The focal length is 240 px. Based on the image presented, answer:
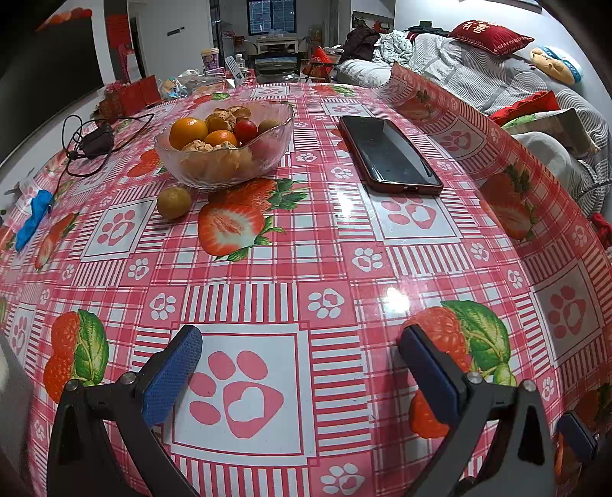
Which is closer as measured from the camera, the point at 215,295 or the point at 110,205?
the point at 215,295

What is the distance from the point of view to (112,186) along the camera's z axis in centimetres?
20.3

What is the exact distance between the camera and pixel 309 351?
0.354 feet

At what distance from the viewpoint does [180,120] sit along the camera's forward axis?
167mm

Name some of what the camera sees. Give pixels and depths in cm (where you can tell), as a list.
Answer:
- glass bowl (225, 168)
- red checked tablecloth (306, 268): 13.7 cm
- dark phone (388, 155): 20.0 cm
- red tomato (246, 130): 18.2 cm

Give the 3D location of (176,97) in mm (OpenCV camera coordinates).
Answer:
(-471, -619, 641)

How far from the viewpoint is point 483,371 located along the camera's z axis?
93 millimetres

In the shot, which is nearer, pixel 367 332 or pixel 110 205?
pixel 367 332

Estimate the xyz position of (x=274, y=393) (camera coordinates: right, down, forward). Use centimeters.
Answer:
(-1.2, 6.1, 9.6)

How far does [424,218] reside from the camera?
16.2 centimetres

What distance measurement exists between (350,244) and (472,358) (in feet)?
0.344

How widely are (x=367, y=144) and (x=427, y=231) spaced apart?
0.115 meters

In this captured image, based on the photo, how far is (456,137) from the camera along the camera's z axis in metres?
0.227

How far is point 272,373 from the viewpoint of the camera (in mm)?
101

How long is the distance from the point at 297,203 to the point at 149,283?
0.117 metres

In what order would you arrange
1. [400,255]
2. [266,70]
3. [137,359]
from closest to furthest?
[137,359] < [400,255] < [266,70]

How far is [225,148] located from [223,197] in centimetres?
4.4

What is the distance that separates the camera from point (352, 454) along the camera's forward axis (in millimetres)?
77
